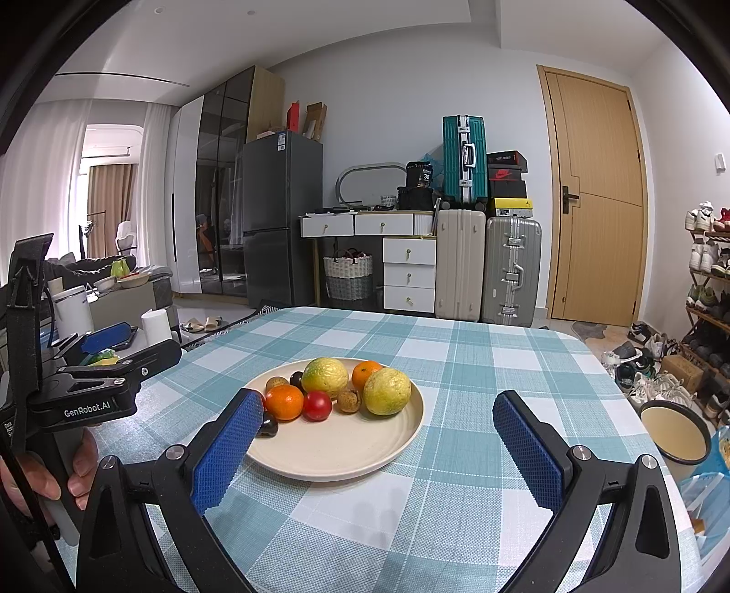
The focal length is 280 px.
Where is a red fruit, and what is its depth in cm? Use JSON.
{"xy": [318, 404], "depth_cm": 26.2}
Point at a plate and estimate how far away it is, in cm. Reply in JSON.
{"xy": [346, 445], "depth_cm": 23.5}
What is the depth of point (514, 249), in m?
1.463
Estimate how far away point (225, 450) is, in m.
0.073
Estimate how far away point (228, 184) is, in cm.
214.8
